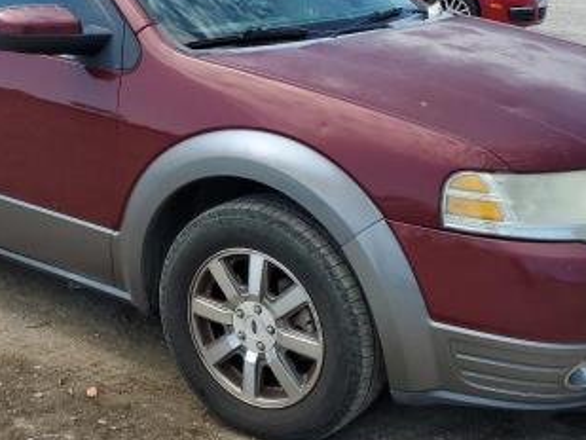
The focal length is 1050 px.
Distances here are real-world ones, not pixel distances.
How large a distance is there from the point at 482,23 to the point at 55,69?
1.74 m

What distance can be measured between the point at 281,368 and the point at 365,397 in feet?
0.90

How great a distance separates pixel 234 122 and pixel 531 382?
1.13 meters

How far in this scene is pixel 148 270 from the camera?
3.54m

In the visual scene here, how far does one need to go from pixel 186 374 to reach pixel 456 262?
42.0 inches

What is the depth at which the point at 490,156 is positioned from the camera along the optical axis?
2871 millimetres

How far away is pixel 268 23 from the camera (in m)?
3.66

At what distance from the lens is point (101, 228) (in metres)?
3.56

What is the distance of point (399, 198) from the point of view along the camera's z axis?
2.92m

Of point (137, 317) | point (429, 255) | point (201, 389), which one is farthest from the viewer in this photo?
point (137, 317)

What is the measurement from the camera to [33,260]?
388cm

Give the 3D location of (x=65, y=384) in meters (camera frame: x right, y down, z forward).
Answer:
(-0.81, 0.58, 3.71)

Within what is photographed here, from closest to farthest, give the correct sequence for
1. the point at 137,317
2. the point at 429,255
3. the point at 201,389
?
the point at 429,255
the point at 201,389
the point at 137,317

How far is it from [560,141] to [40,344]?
2132 mm

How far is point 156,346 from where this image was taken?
4.06 metres

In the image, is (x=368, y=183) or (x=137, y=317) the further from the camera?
(x=137, y=317)

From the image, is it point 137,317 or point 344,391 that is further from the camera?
point 137,317

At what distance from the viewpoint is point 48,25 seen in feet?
10.7

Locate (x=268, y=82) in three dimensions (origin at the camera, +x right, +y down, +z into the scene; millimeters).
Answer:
(-75, -418, 3166)

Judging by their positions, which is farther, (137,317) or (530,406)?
(137,317)

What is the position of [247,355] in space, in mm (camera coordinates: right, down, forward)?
(-143, 420, 3295)

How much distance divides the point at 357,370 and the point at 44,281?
6.61 feet

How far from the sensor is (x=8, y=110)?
367 centimetres
